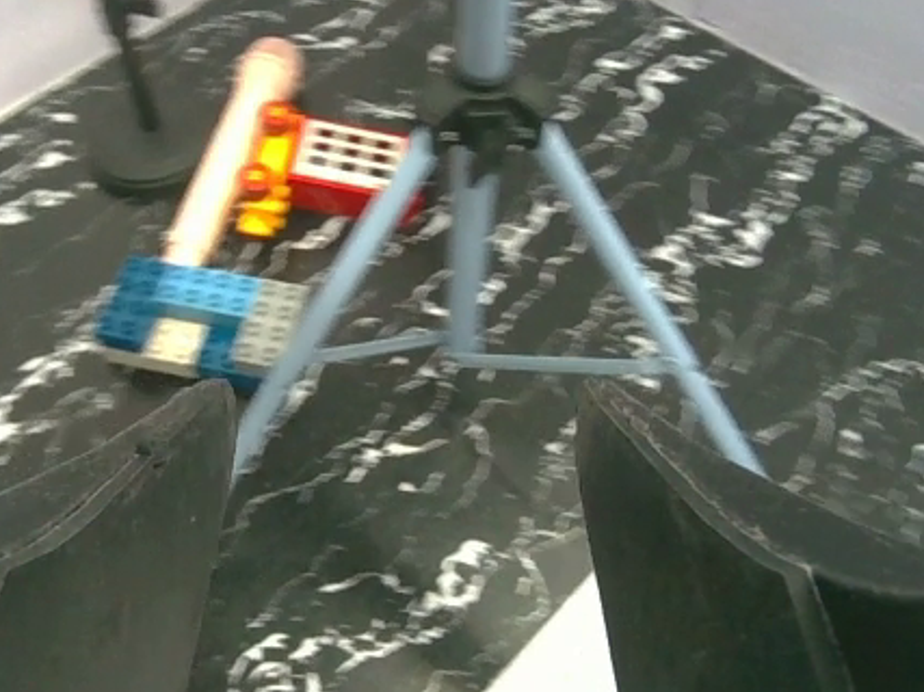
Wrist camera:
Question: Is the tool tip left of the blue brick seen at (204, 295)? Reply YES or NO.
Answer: NO.

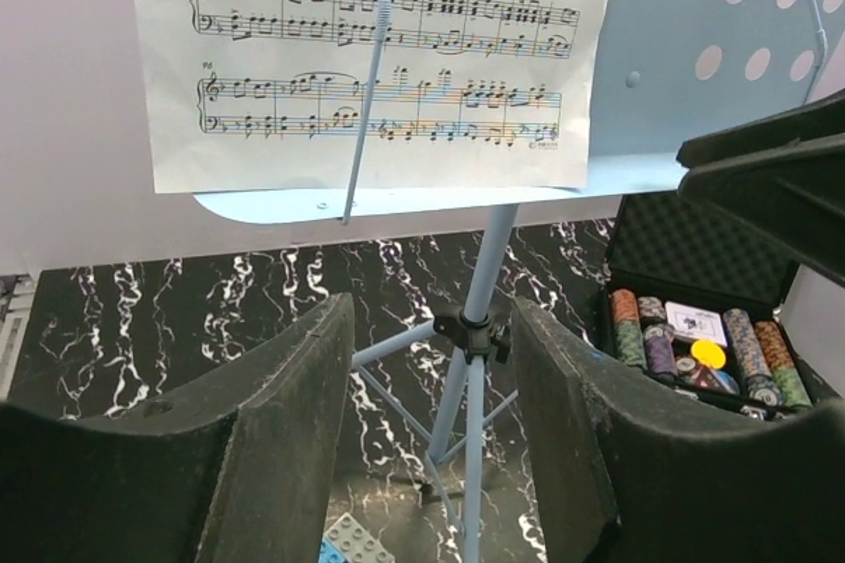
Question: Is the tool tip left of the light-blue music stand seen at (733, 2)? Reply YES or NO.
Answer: YES.

